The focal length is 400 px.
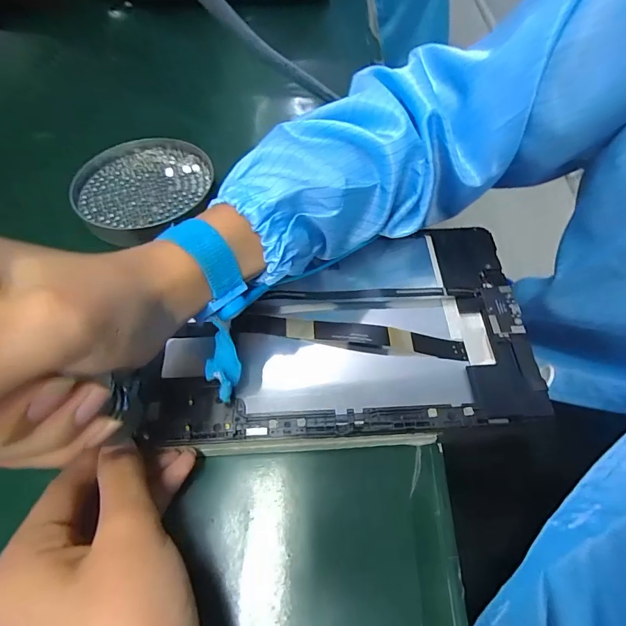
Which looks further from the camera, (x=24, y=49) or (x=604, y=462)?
(x=24, y=49)

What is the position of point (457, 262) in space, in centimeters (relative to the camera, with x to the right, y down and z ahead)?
(10.3, -3.6, 28.1)

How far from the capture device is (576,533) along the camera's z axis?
229 millimetres

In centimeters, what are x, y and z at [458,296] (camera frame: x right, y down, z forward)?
(9.7, -1.0, 26.1)

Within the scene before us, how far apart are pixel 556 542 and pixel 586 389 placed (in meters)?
0.096

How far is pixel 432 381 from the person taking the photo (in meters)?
0.230

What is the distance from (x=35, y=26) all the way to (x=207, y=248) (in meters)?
0.672

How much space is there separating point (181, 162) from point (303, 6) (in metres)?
0.376

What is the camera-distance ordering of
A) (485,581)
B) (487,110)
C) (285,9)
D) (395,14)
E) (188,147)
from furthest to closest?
(395,14), (285,9), (188,147), (485,581), (487,110)

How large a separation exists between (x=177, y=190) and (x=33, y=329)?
0.261 m

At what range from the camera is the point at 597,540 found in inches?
8.88

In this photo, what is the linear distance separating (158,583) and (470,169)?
27.4 centimetres

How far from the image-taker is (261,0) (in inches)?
22.10

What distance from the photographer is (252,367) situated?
0.767 ft

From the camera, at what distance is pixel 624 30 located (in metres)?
0.185

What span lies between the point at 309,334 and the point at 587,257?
17.4 centimetres

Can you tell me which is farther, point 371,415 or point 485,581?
point 485,581

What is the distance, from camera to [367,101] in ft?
0.760

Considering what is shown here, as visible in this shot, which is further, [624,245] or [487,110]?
[487,110]

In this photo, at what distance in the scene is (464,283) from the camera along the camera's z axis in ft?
0.879

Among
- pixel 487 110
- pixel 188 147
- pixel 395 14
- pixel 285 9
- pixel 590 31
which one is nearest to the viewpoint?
pixel 590 31

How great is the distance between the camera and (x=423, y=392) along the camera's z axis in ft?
0.739

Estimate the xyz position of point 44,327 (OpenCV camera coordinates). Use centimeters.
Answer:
(-7.5, 0.4, 11.3)
